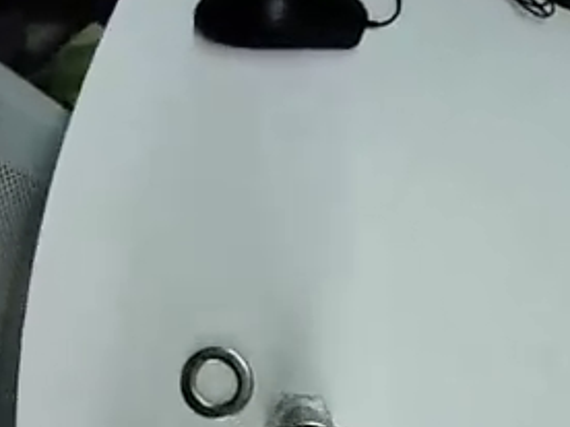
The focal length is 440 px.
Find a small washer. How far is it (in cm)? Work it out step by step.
Location: (226, 355)
Endpoints: (180, 382), (252, 382)
Apparent span = 252 - 180 = 72 px
Actual span ≈ 3.6 cm
Distance from the camera = focal length * actual span / apparent span = 440 * 3.6 / 72 = 22.0 cm
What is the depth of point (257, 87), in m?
0.247
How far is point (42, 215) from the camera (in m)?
0.247
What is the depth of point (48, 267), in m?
0.220
